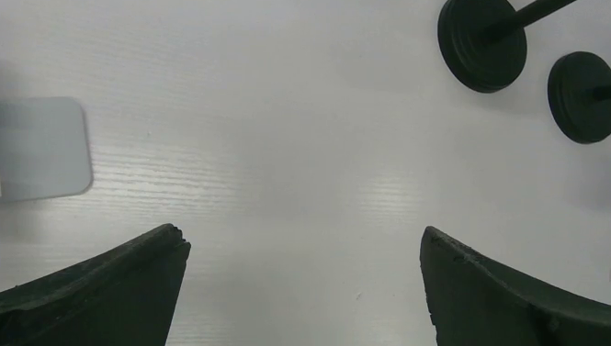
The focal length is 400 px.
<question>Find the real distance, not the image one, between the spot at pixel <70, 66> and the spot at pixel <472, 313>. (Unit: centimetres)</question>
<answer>30.0 cm</answer>
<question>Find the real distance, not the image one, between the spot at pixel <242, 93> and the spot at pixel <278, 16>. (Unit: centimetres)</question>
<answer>7.7 cm</answer>
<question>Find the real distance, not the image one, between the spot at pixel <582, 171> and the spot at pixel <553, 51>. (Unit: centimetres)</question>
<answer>14.7 cm</answer>
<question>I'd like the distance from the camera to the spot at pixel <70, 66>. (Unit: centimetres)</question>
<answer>28.4 cm</answer>
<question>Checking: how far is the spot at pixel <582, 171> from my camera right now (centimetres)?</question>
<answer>46.8 cm</answer>
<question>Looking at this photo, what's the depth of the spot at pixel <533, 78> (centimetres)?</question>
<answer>45.4 cm</answer>
